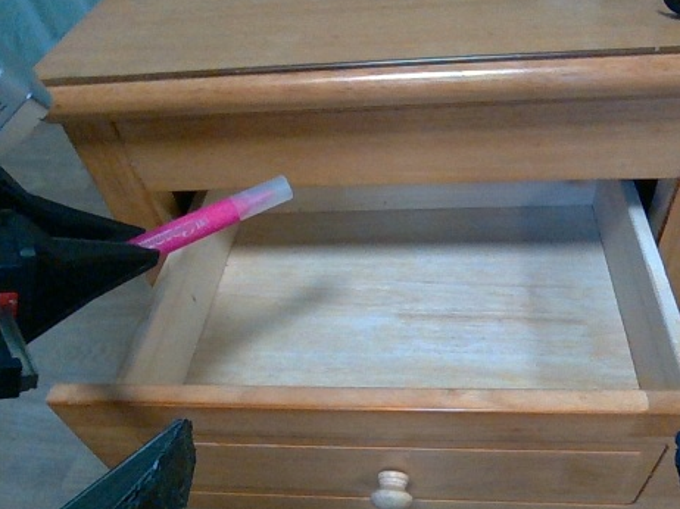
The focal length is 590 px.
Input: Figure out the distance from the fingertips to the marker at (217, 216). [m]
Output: 0.253
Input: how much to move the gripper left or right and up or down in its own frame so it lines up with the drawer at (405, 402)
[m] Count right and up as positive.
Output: (0.006, -0.117)
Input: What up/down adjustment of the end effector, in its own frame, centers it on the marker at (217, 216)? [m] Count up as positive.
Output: -0.051
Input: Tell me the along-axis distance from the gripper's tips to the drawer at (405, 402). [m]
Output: 0.149
